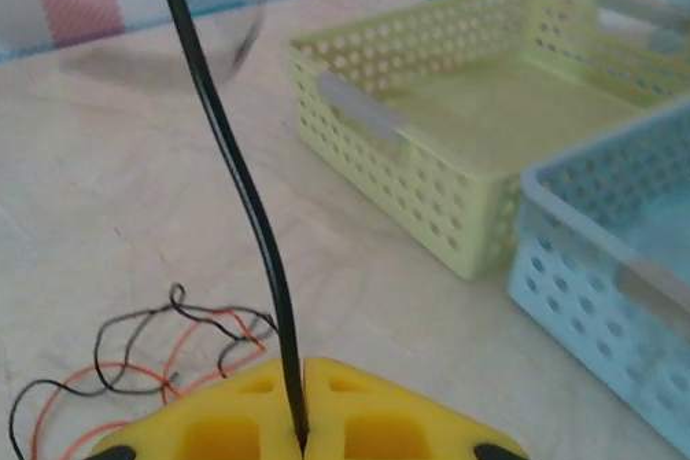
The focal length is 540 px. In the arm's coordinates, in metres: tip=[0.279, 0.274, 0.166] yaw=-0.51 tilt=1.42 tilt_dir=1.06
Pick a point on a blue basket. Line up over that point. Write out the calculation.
Blue basket: pixel (627, 264)
Going straight down, the gripper lands: below the picture
Offset right in the picture ≈ 0.126 m
Offset up in the picture ≈ 0.094 m
Picture right, in the arm's axes = (cos(yaw), sin(yaw)) = (cos(-0.51), sin(-0.51)) = (0.873, -0.488)
Picture up, in the arm's axes = (-sin(yaw), cos(yaw)) = (0.488, 0.873)
Move = offset right × picture right + offset up × picture up = 0.126 × (0.873, -0.488) + 0.094 × (0.488, 0.873) = (0.156, 0.021) m
Goal = tip + move = (0.279, 0.274) + (0.156, 0.021) = (0.435, 0.295) m
Distance to move = √(0.156² + 0.021²) = 0.157 m
Lined up to begin with (within 0.02 m)? 0.157 ≥ 0.02, so no
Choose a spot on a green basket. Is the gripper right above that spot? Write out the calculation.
Green basket: pixel (430, 100)
Going straight down, the gripper lands: below the picture
Offset right in the picture ≈ 0.117 m
Offset up in the picture ≈ 0.375 m
Picture right, in the arm's axes = (cos(yaw), sin(yaw)) = (cos(-0.51), sin(-0.51)) = (0.873, -0.488)
Picture up, in the arm's axes = (-sin(yaw), cos(yaw)) = (0.488, 0.873)
Move = offset right × picture right + offset up × picture up = 0.117 × (0.873, -0.488) + 0.375 × (0.488, 0.873) = (0.285, 0.270) m
Goal = tip + move = (0.279, 0.274) + (0.285, 0.270) = (0.564, 0.544) m
Distance to move = √(0.285² + 0.270²) = 0.393 m
Lined up (within 0.02 m)? 0.393 ≥ 0.02, so no
